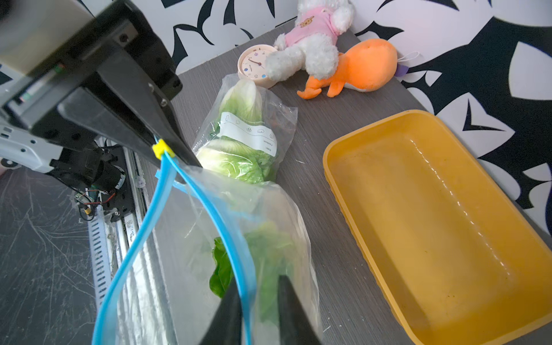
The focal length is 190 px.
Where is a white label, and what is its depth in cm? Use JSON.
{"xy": [257, 137], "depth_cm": 38.6}
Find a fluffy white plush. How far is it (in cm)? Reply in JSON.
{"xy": [311, 55], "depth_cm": 42.6}
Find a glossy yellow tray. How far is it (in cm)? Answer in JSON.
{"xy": [458, 259], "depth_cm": 34.5}
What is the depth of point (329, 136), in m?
0.472
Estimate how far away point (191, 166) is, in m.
0.125
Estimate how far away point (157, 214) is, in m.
0.116
